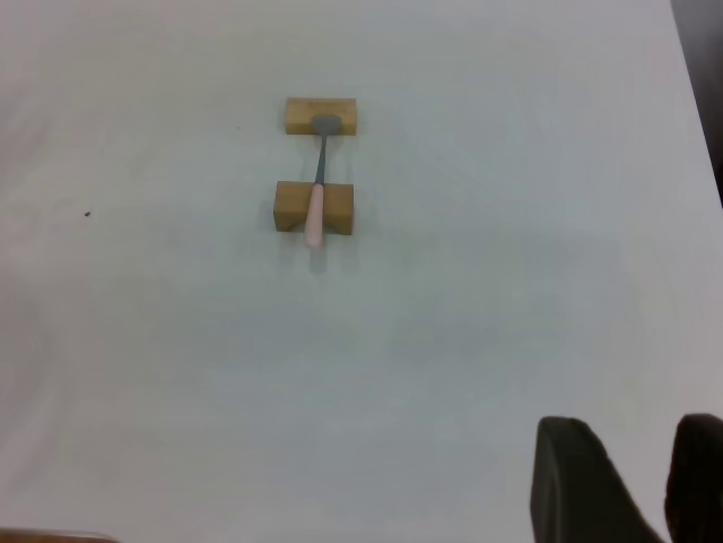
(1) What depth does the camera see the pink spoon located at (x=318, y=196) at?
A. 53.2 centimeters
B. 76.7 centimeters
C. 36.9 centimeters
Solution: A
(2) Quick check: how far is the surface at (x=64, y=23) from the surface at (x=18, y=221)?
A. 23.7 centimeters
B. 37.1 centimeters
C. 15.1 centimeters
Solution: A
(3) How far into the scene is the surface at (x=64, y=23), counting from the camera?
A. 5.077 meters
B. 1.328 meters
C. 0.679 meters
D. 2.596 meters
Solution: C
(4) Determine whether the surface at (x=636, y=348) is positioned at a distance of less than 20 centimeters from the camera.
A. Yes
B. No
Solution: B
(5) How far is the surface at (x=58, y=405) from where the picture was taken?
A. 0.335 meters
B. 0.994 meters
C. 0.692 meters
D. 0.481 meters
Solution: D
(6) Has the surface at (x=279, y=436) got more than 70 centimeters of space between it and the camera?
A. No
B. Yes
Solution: A
